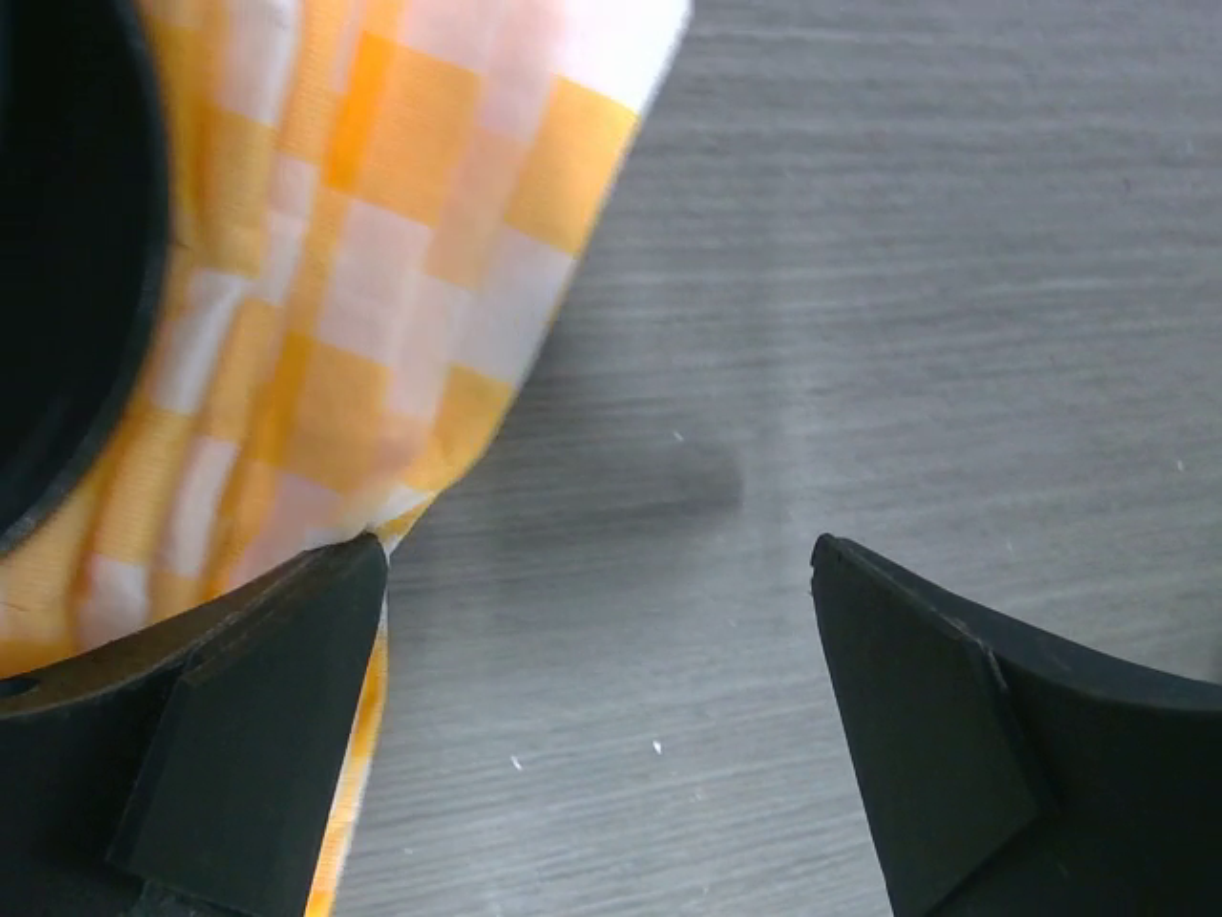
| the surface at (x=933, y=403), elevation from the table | 0.0cm |
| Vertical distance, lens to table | 15.0cm |
